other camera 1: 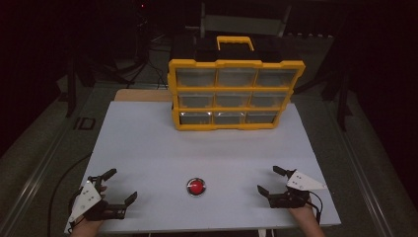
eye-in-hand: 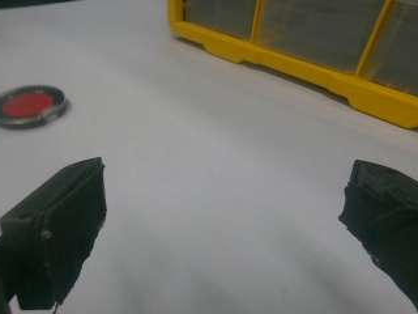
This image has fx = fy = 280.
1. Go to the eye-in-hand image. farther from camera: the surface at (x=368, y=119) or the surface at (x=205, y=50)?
The surface at (x=205, y=50)
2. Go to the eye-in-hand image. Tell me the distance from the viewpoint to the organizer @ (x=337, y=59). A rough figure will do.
About 11 inches
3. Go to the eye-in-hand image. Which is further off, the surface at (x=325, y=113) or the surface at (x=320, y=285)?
The surface at (x=325, y=113)
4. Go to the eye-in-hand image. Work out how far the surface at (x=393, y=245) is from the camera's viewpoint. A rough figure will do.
About 3 inches
